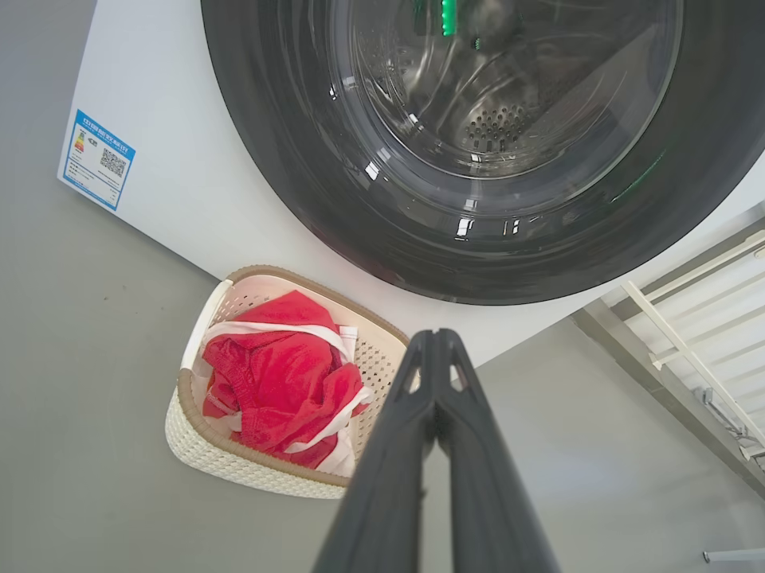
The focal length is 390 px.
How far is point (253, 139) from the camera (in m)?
0.382
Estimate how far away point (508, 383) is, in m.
0.985
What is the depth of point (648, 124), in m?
0.363
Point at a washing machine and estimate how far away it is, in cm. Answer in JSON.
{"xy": [500, 142], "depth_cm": 42.9}
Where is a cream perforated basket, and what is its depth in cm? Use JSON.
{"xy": [206, 450], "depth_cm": 36.9}
